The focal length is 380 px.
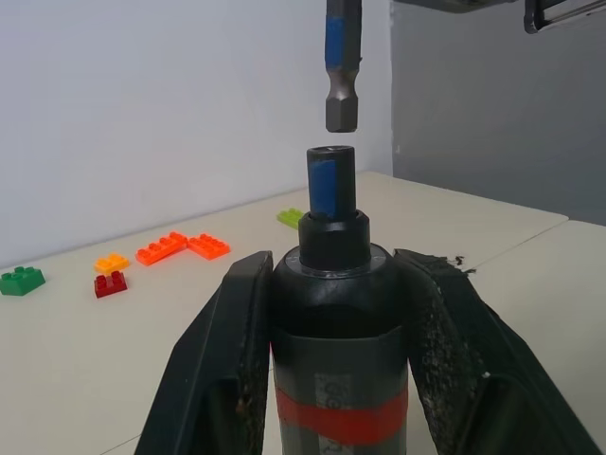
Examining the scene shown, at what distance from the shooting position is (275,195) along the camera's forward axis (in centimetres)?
71.0

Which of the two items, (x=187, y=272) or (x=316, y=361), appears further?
(x=187, y=272)

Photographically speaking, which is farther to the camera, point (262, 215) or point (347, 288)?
point (262, 215)

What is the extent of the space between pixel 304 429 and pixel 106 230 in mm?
572

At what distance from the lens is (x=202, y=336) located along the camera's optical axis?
0.219 ft

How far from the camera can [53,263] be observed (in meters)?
0.50

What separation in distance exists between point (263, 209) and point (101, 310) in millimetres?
313

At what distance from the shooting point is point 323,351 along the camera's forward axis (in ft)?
0.26

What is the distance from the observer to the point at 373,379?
0.08 meters

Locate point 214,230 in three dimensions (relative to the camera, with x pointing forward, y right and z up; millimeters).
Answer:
(565, -134, -6)

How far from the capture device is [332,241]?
82 millimetres

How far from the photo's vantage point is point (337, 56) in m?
0.08

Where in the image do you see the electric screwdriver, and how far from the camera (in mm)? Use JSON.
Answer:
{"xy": [333, 314], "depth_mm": 78}

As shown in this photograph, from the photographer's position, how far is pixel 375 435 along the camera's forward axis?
0.08 metres

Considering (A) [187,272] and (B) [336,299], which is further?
(A) [187,272]

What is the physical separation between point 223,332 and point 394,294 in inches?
1.47

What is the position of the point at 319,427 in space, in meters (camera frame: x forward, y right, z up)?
(0.084, 0.003, -0.045)

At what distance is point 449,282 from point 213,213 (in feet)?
1.96
